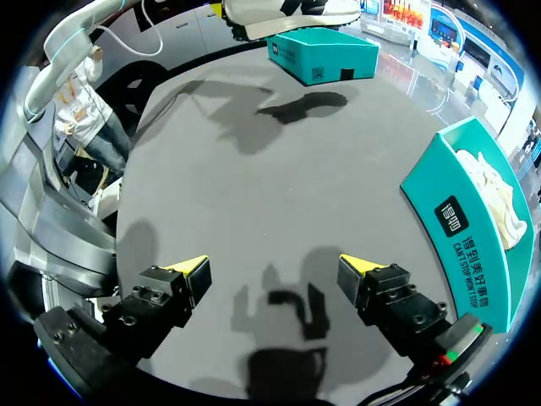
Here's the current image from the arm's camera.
**Question:** If you measured from the camera, would pixel <252, 244> or pixel <176, 74> be closer?
**Answer:** pixel <252, 244>

**Question:** Need depth of pixel <306, 258> from the camera. (in inches)
**Answer:** 9.7

**Question:** Give the 3D distance separating pixel <306, 258> and pixel <391, 306>. (in inches)
**Answer:** 8.0

**Question:** Between pixel <219, 121> and pixel <391, 306>, which is further from where the shot was taken?
**Answer:** pixel <219, 121>

**Question:** When you look at this photo, can you tell me which of the two, pixel <347, 94> or pixel <211, 325>, is positioned farther away from the camera that took it?
**Answer:** pixel <347, 94>

